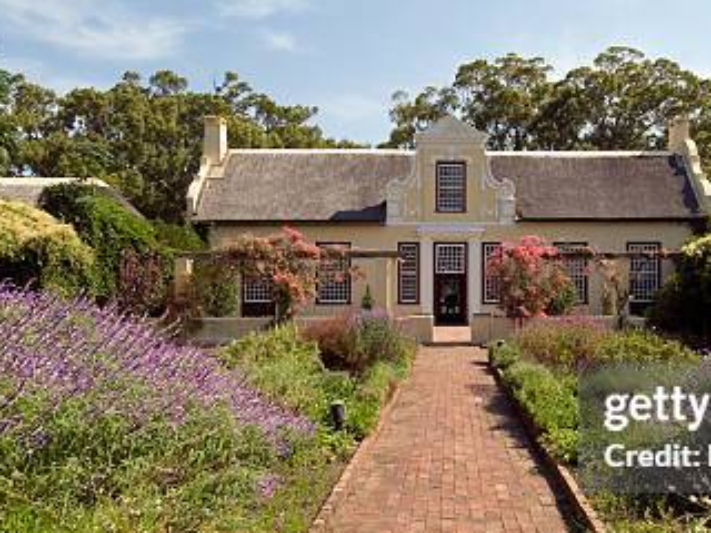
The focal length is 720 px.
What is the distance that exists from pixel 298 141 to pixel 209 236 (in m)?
16.7

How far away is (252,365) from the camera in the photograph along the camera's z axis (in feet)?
35.1

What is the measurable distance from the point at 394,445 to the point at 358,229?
1869 cm

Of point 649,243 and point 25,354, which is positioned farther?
point 649,243

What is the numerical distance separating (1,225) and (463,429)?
13.8m

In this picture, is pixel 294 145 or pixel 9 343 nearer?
pixel 9 343

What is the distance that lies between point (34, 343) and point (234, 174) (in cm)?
2408

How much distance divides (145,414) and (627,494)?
3914 millimetres

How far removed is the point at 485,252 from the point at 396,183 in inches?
166

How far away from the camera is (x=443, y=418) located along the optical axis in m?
10.5

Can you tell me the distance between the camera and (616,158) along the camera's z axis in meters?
28.1

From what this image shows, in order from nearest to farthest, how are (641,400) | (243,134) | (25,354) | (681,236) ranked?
(25,354) < (641,400) < (681,236) < (243,134)

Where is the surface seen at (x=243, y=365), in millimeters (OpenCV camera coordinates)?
(-1547, 1405, 10489)

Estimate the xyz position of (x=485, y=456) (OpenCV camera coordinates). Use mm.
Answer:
(1538, 2227, 8237)

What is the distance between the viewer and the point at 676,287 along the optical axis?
14.9 meters

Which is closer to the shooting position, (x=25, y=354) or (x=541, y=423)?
(x=25, y=354)

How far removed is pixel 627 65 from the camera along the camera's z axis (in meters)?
39.3

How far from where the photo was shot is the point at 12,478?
4.03 meters

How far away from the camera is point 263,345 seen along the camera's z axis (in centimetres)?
1291

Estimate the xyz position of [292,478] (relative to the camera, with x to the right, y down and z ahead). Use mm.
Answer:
(-580, 2036, 6996)

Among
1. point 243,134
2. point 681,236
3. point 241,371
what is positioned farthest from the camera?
point 243,134

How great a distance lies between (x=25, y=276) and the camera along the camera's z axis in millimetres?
18545

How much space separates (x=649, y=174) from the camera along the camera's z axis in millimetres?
27278
